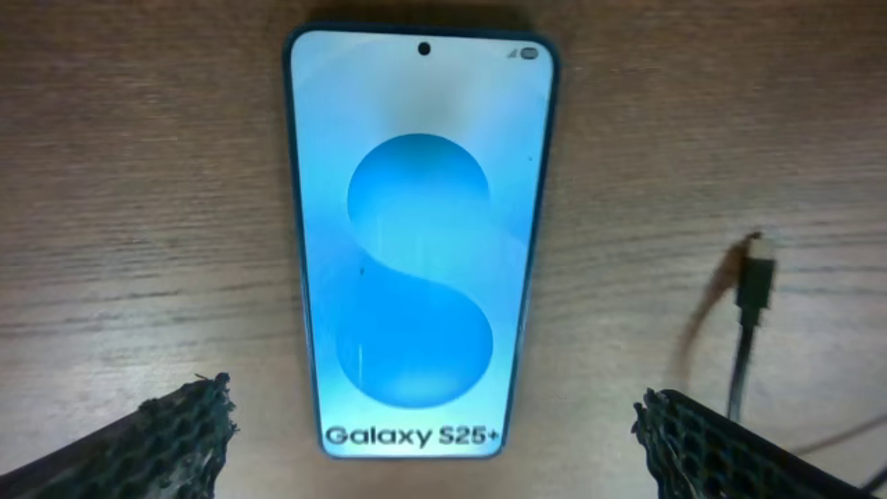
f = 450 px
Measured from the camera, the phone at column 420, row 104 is 0.12 m away.
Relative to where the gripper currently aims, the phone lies 0.01 m left and 0.05 m up.
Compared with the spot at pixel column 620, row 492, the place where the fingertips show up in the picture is higher.
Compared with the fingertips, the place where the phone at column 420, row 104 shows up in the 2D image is higher.
